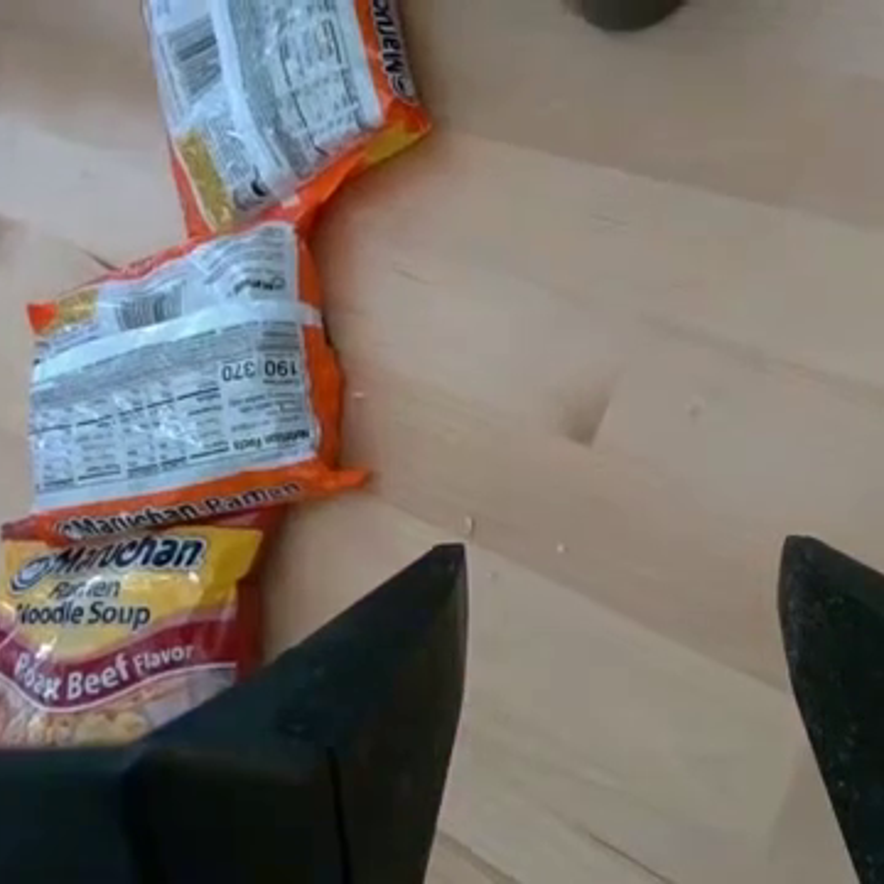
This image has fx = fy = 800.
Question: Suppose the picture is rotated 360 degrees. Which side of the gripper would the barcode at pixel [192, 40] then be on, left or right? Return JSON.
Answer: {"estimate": "left"}

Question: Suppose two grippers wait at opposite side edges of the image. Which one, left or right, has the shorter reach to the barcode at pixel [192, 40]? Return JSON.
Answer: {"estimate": "left"}

